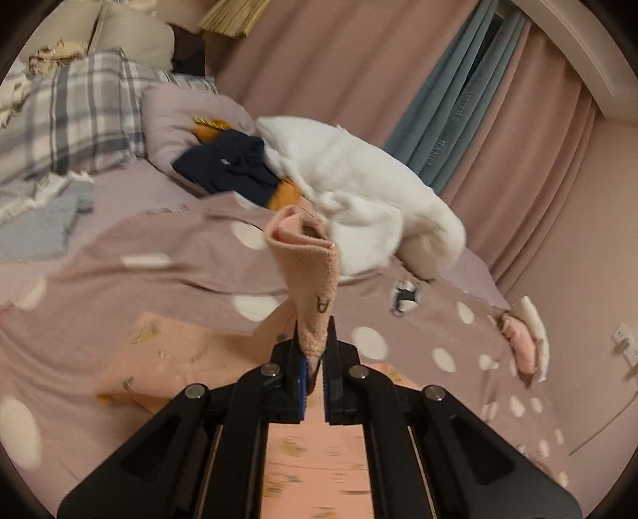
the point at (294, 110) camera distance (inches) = 42.4
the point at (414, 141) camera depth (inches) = 41.5
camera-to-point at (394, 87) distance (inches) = 38.1
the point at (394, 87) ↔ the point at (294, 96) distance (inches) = 20.1
